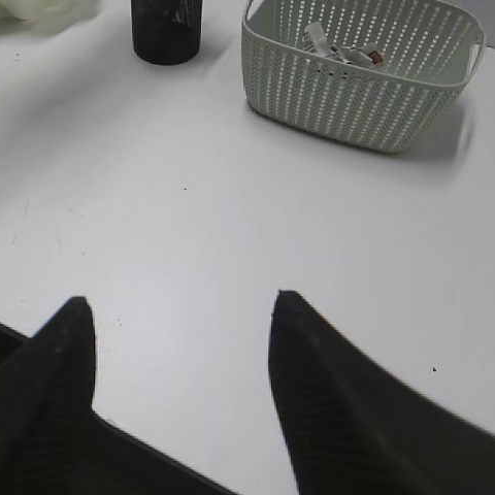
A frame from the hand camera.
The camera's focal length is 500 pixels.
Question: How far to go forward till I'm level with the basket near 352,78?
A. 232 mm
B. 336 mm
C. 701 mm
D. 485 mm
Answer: B

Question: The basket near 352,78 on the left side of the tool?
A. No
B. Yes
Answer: A

